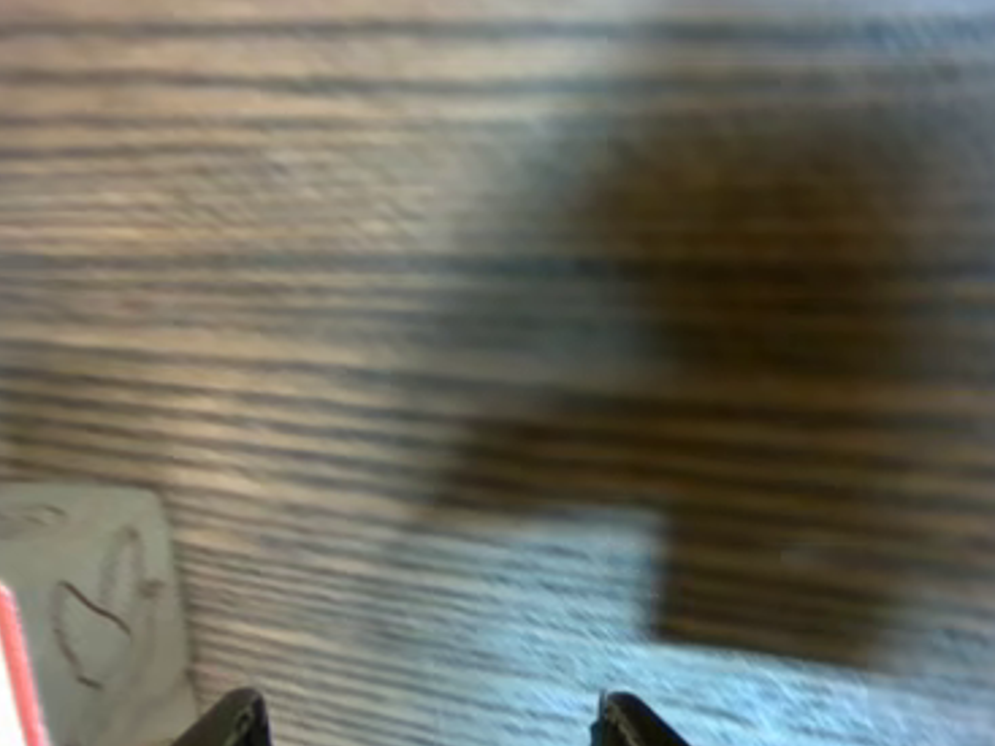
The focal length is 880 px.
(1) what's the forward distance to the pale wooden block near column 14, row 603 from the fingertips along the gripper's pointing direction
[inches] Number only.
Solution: 0.6
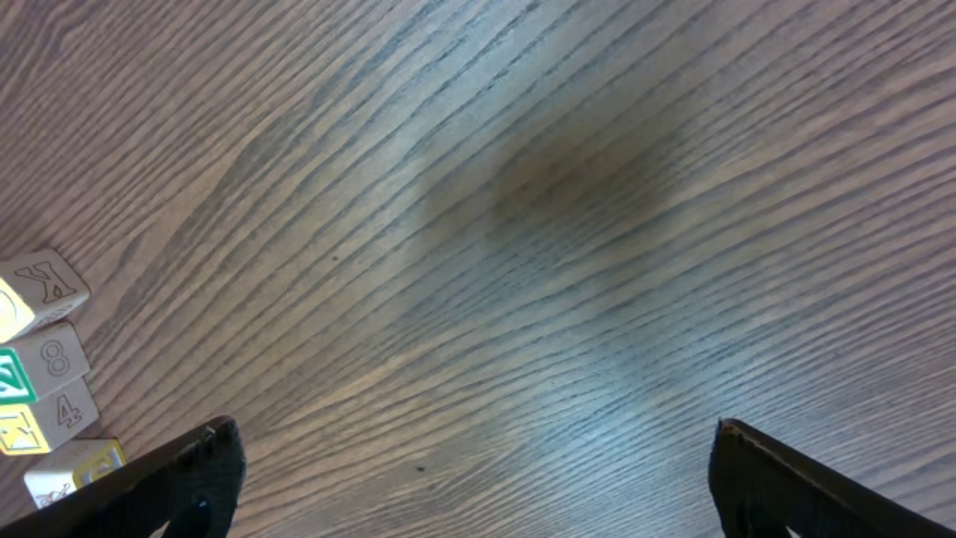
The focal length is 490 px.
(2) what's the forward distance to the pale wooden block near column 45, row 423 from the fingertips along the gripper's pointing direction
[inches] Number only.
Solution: 4.7
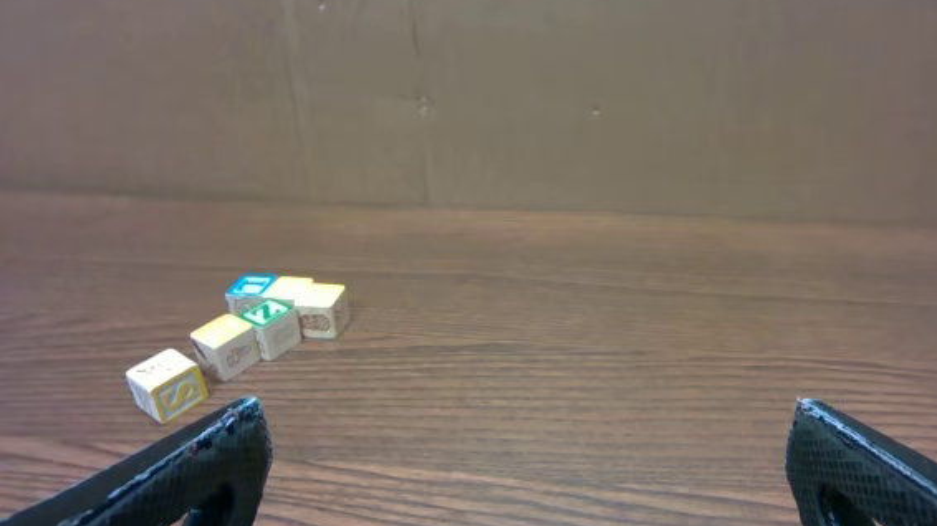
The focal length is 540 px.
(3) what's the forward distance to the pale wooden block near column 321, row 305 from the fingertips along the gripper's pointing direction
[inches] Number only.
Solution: 10.7
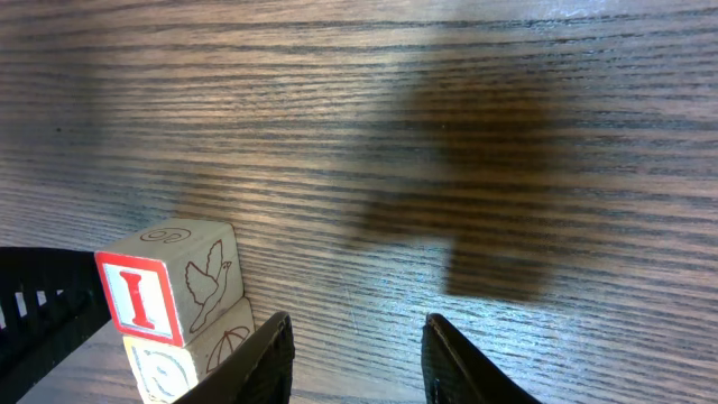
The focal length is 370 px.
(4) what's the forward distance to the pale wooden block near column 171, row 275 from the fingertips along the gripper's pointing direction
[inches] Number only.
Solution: 0.5
